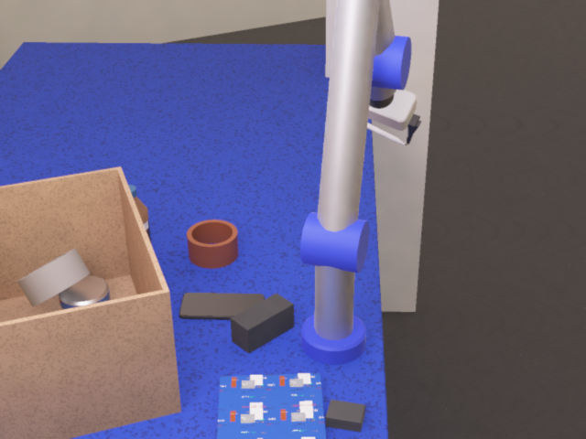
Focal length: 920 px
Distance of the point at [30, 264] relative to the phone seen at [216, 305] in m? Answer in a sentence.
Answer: The 3D distance between the phone seen at [216, 305] and the point at [30, 264] comes to 0.33 m.
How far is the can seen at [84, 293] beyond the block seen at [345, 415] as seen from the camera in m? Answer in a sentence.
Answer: With the block seen at [345, 415] set to zero depth, the can seen at [84, 293] sits at 0.23 m.
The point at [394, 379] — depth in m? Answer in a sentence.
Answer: The distance from the camera to the point at [394, 379] comes out to 2.57 m.
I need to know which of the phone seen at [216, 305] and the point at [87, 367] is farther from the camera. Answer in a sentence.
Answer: Of the phone seen at [216, 305] and the point at [87, 367], the camera is farther from the phone seen at [216, 305].
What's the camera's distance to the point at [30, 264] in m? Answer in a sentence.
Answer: Measured from the camera, the point at [30, 264] is 1.58 m away.
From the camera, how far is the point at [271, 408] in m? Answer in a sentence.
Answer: The distance between the lens and the point at [271, 408] is 1.34 m.
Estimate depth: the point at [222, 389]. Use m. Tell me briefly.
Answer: The depth of the point at [222, 389] is 1.38 m.
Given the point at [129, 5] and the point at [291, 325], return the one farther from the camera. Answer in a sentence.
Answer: Of the point at [129, 5] and the point at [291, 325], the one farther from the camera is the point at [129, 5].
